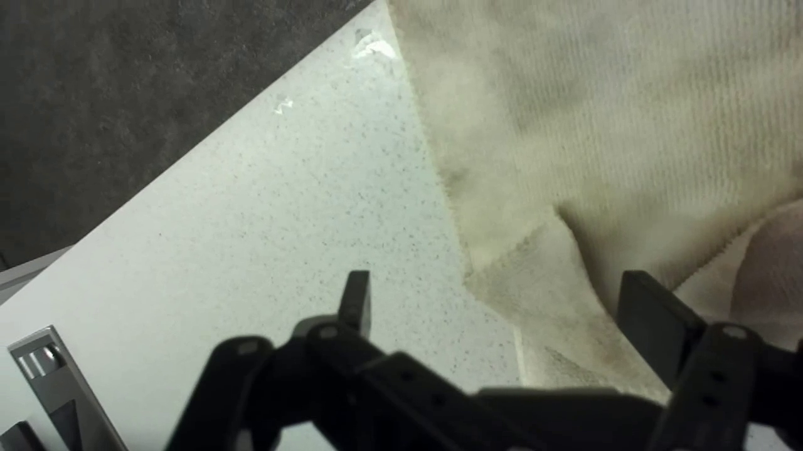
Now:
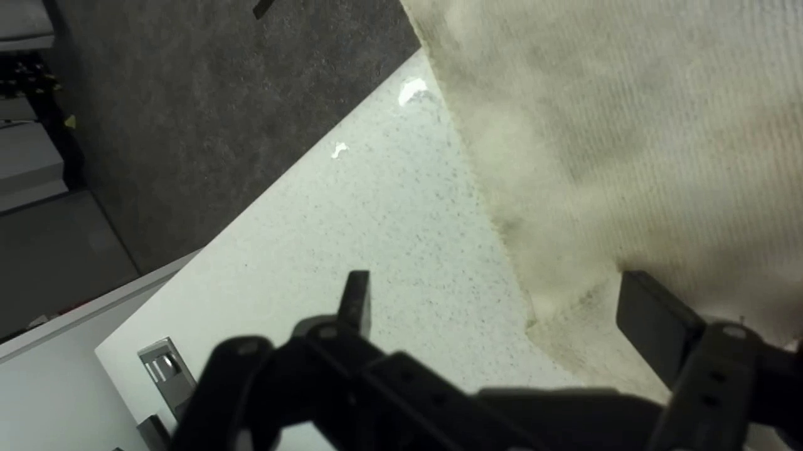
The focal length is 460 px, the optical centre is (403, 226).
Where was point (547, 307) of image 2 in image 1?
[485, 257]
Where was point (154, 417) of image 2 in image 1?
[23, 424]
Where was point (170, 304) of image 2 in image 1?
[58, 285]
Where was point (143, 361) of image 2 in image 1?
[14, 355]
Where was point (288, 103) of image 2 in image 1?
[202, 87]
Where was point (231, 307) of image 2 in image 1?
[137, 284]
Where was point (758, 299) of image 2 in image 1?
[671, 236]
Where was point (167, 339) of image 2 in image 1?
[49, 328]
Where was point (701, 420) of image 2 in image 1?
on the gripper
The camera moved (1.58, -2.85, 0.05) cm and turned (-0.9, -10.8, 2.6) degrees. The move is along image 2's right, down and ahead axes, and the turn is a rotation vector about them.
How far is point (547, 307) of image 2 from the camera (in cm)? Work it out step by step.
Match in image 1: (485, 257)
Lens distortion: small
Without the rotation = (485, 257) rotated by (0.9, 10.8, -2.6) degrees = (580, 245)
Disparity in y = 245 - 307 = -62 px
Pixels from centre = 245 - 226 = 19 px
Depth = (focal length * move down - pixels from centre * move ahead) / disparity = (460 * (-2.85) - 19 * 0.05) / (-62) = (-1311 - 0.95) / (-62) = -1311.95 / (-62) = 21.2 cm
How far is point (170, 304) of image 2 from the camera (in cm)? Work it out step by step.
Match in image 1: (58, 285)
Lens distortion: small
Without the rotation = (58, 285) rotated by (0.9, 10.8, -2.6) degrees = (181, 284)
Disparity in y = 284 - 304 = -20 px
Pixels from centre = 284 - 226 = 58 px
Depth = (focal length * move down - pixels from centre * move ahead) / disparity = (460 * (-2.85) - 58 * 0.05) / (-20) = (-1311 - 2.9) / (-20) = -1313.9 / (-20) = 65.7 cm
